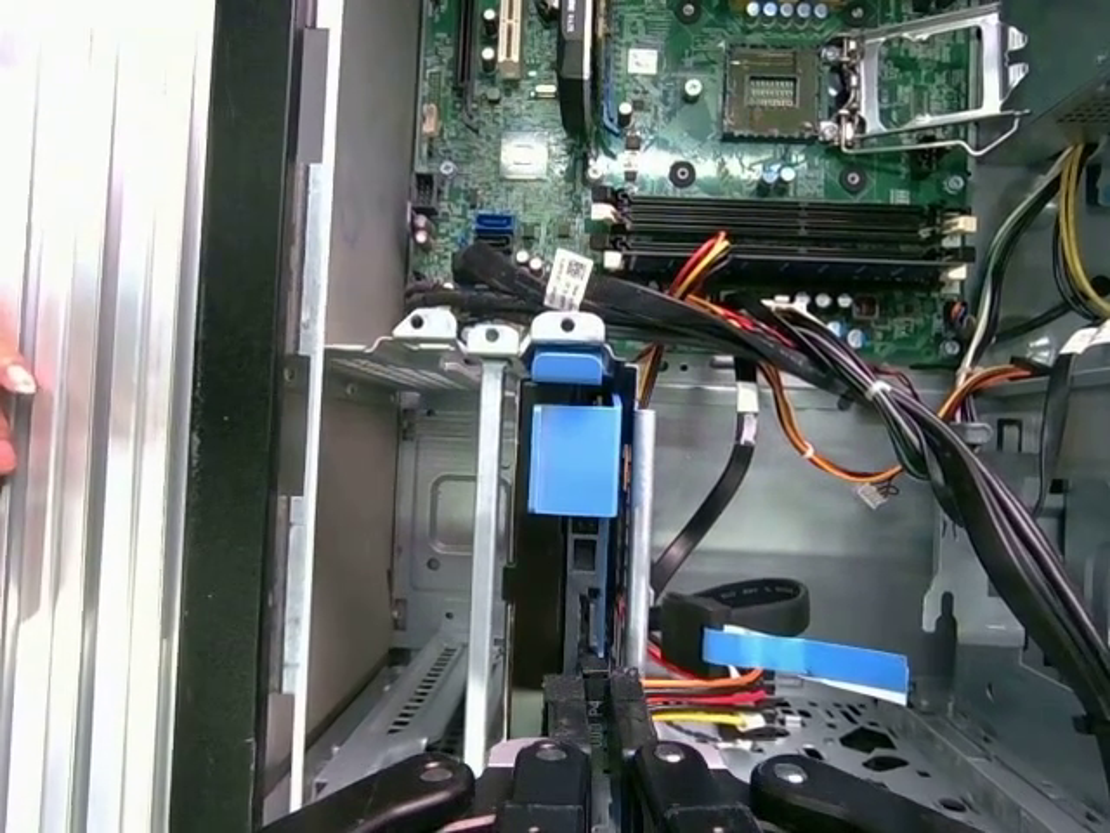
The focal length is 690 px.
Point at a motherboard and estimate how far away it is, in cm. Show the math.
Location: (614, 131)
Edges: (415, 182), (968, 182)
Size in the image = 968 - 415 = 553 px
Actual size ≈ 24.1 cm
Depth = focal length * actual size / size in the image = 690 * 24.1 / 553 = 30.1 cm
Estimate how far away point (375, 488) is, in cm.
28.1
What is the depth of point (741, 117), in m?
0.303
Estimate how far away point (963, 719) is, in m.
0.285
